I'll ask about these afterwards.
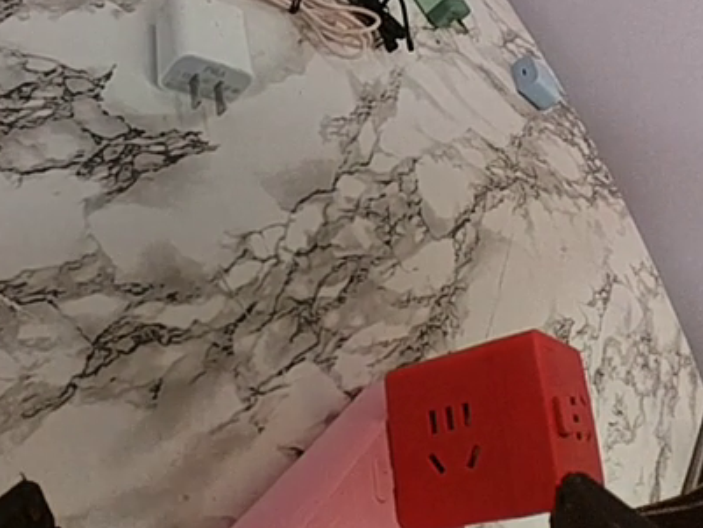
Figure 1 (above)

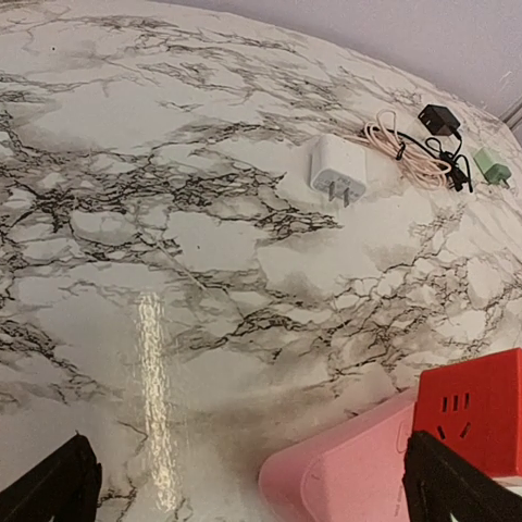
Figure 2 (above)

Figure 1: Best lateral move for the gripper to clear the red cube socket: left.
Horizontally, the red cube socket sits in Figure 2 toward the right.
